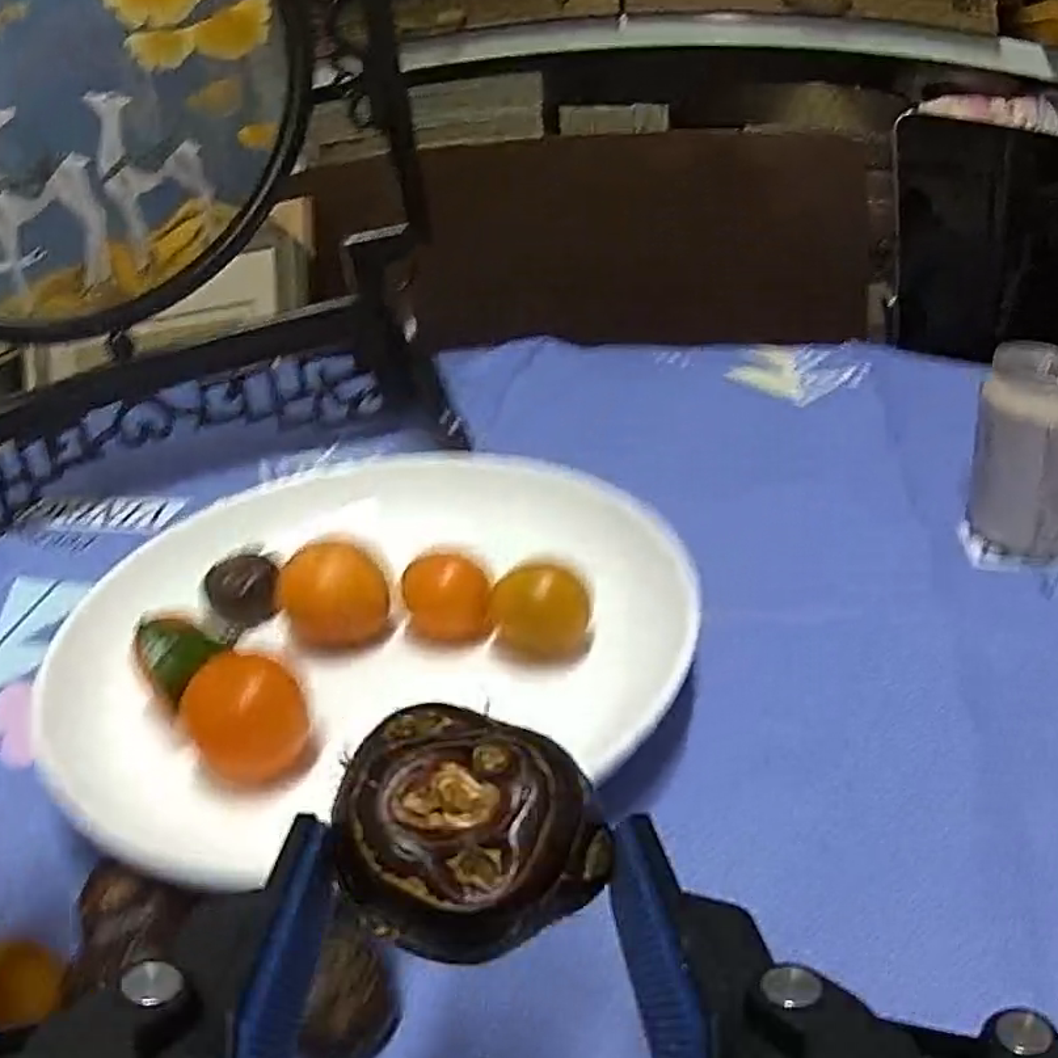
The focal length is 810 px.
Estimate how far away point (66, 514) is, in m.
0.495
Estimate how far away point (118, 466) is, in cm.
49.2
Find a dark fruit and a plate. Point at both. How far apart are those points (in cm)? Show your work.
Dark fruit: pixel (471, 833), depth ≈ 11.2 cm
Plate: pixel (122, 774), depth ≈ 27.0 cm
Gap in the image plane ≈ 12.8 cm
Depth gap = 27.0 - 11.2 = 15.8 cm
Distance = √(gap in the image plane² + depth gap²) = √(12.8² + 15.8²) = 20.3 cm
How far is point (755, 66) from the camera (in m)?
0.884
